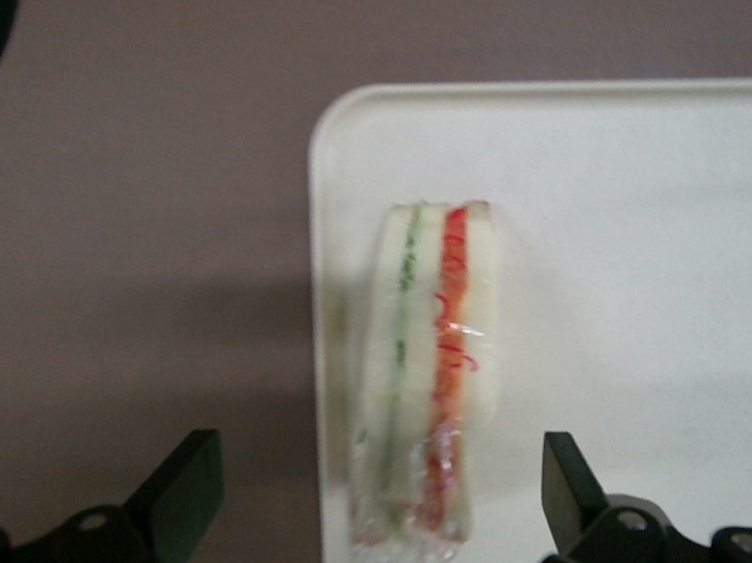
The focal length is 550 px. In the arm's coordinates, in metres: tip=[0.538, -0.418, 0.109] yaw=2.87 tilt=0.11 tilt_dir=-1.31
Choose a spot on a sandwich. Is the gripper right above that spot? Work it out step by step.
Sandwich: at (430, 383)
Where the gripper would land: (400, 391)
Gap right in the picture: about 0.012 m
Gap up in the picture: about 0.002 m
Picture right, in the arm's axes = (cos(yaw), sin(yaw)) = (cos(2.87), sin(2.87)) = (-0.963, 0.268)
Picture up, in the arm's axes = (-sin(yaw), cos(yaw)) = (-0.268, -0.963)
Move = gap right * picture right + gap up * picture up = 0.012 * (-0.963, 0.268) + 0.002 * (-0.268, -0.963) = (-0.012, 0.001) m
Target = tip + move = (0.538, -0.418) + (-0.012, 0.001) = (0.526, -0.417) m
Distance to move = sqrt((-0.012)^2 + 0.001^2) = 0.012 m
Lined up (within 0.02 m)? 0.012 < 0.02, so yes
